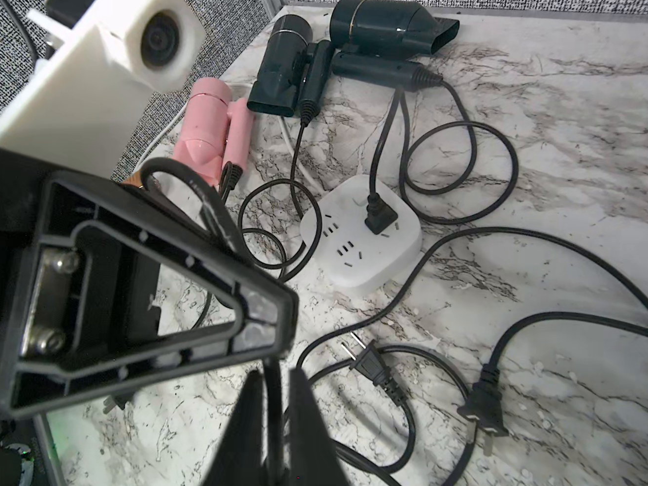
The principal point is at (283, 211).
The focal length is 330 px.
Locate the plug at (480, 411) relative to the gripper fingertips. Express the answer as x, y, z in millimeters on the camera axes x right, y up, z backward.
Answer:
(139, -83, -131)
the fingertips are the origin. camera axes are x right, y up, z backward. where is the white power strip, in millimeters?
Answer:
(77, 3, -213)
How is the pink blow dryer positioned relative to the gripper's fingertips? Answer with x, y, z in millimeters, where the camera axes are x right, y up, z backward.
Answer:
(-91, 124, -367)
